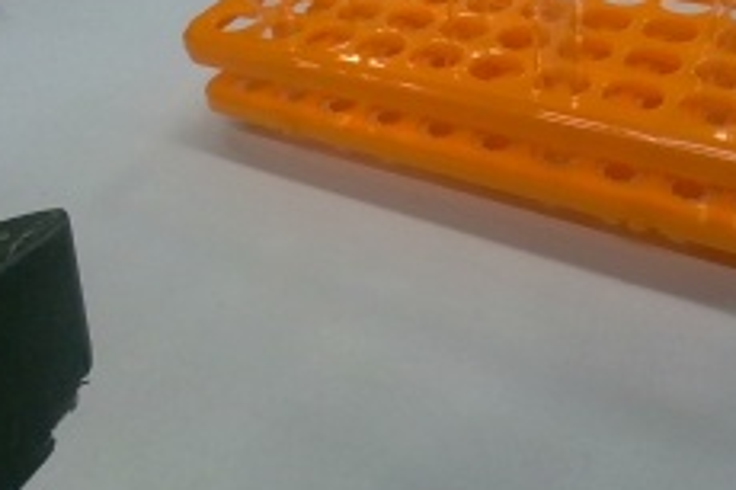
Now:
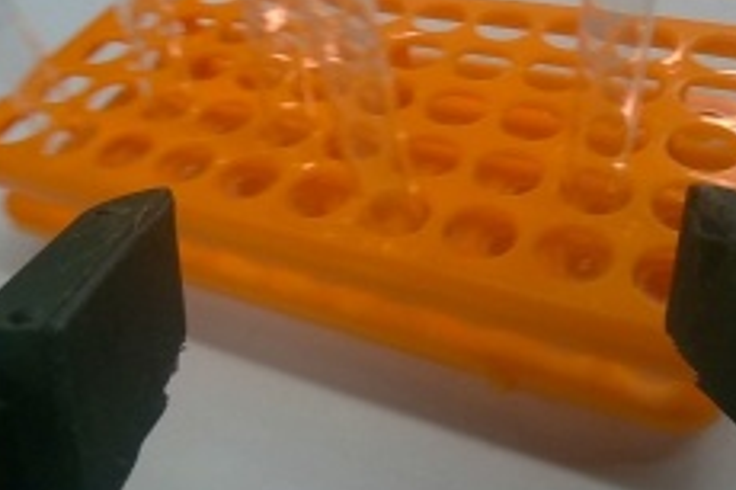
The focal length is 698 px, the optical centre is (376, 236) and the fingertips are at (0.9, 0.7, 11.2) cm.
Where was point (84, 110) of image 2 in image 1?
[292, 12]
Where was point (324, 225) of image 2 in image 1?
[504, 88]
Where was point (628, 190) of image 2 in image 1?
out of view
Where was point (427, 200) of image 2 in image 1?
[587, 75]
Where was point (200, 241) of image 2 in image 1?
[384, 117]
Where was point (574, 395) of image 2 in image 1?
[700, 234]
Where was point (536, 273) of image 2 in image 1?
[680, 120]
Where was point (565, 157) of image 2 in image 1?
[701, 52]
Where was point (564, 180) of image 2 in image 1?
[700, 67]
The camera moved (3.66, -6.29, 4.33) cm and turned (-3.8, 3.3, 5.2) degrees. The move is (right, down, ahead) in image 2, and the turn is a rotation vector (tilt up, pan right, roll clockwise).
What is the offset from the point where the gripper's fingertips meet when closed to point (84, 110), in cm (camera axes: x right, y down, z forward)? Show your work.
Match in image 1: (292, 12)
Lens distortion: small
Corrected for the turn = (292, 12) rotated by (3.8, -3.3, -5.2) degrees = (226, -32)
Shift in x = 226 - 84 = 142 px
Pixels from centre = 226 - 376 = -150 px
Depth = (focal length · move right - pixels from centre · move ahead) / shift = (698 · 3.66 - (-150) · 4.33) / 142 = (2554.68 - (-649.5)) / 142 = 3204.18 / 142 = 22.6 cm
Right of the camera = (x - centre x) · depth / focal length = (84 - 376) · 22.6 / 698 = -9.5 cm
Down from the camera = (y - centre y) · depth / focal length = (110 - 236) · 22.6 / 698 = -4.1 cm
From the fingertips = (right, down, depth) - fingertips = (-9.5, -4.1, 22.6) - (0.9, 0.7, 11.2) = (-10.4, -4.8, 11.4) cm
Between the fingers? no
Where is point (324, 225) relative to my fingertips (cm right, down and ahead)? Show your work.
Match in image 1: (504, 88)
Lens distortion: small
Corrected for the turn = (504, 88) rotated by (3.8, -3.3, -5.2) degrees = (449, 31)
Shift in y = 31 - 225 = -194 px
Pixels from centre = 31 - 236 = -205 px
Depth = (focal length · move down - pixels from centre · move ahead) / shift = (698 · (-6.29) - (-205) · 4.33) / (-194) = (-4390.42 - (-887.65)) / (-194) = -3502.77 / (-194) = 18.1 cm
Right of the camera = (x - centre x) · depth / focal length = (324 - 376) · 18.1 / 698 = -1.3 cm
Down from the camera = (y - centre y) · depth / focal length = (225 - 236) · 18.1 / 698 = -0.3 cm
From the fingertips = (right, down, depth) - fingertips = (-1.3, -0.3, 18.1) - (0.9, 0.7, 11.2) = (-2.2, -1.0, 6.9) cm
Between the fingers? no
